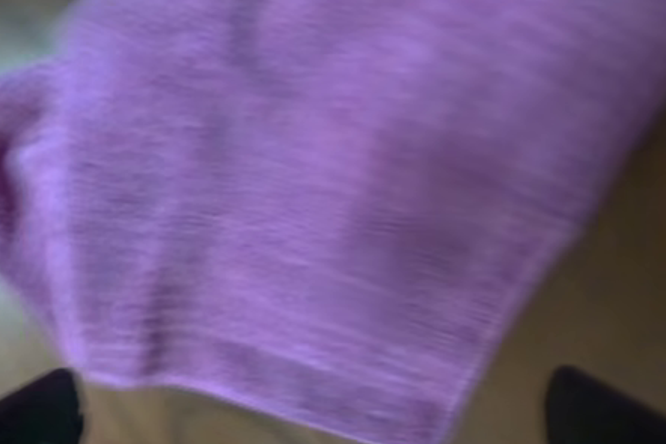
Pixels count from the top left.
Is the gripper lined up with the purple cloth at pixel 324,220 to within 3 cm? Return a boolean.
True

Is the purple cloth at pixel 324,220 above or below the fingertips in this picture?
Above

